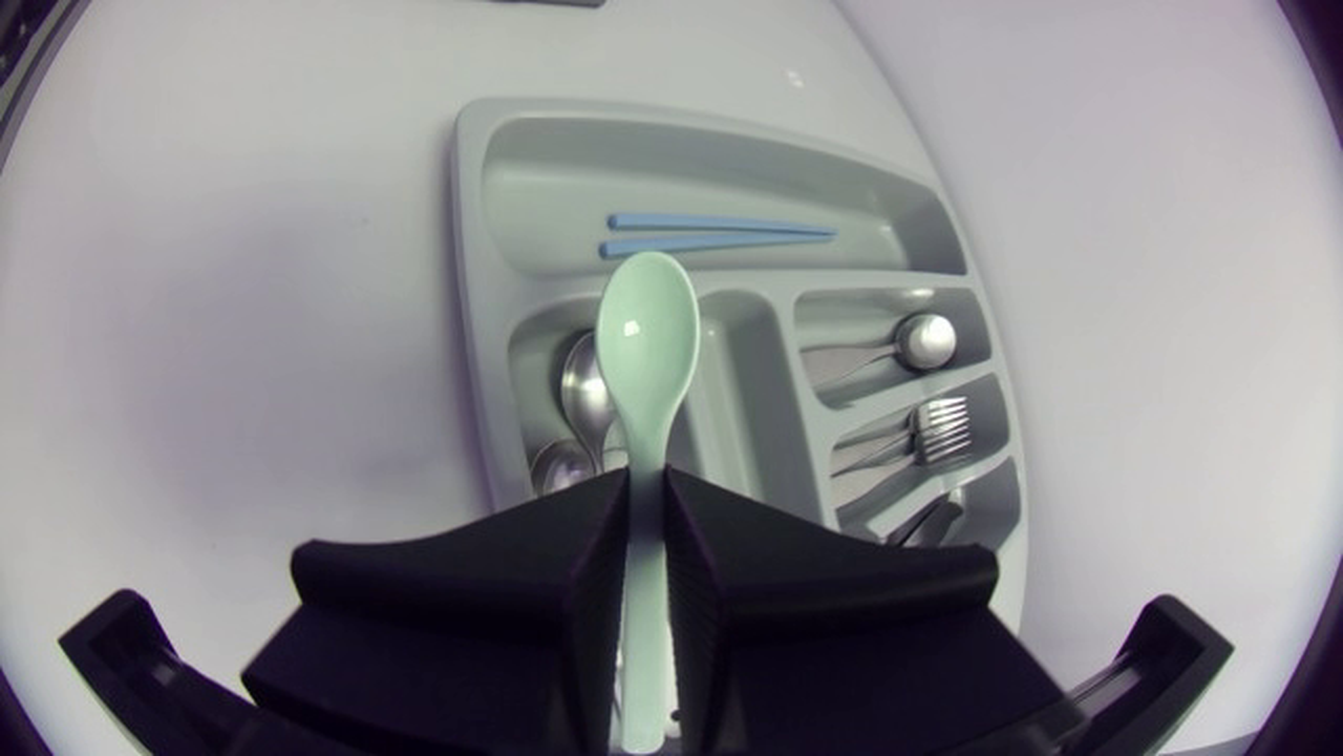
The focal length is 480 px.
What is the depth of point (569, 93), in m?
0.228
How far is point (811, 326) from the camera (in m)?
0.259
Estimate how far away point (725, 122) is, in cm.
21.0
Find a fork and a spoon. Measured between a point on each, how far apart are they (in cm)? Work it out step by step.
Fork: pixel (939, 416), depth: about 29.6 cm
Spoon: pixel (584, 397), depth: about 17.6 cm
Offset across the image: about 23.2 cm
Depth offset = 29.6 - 17.6 = 12.0 cm
Distance = sqrt(offset across the image^2 + depth offset^2) = sqrt(23.2^2 + 12.0^2) = 26.1 cm
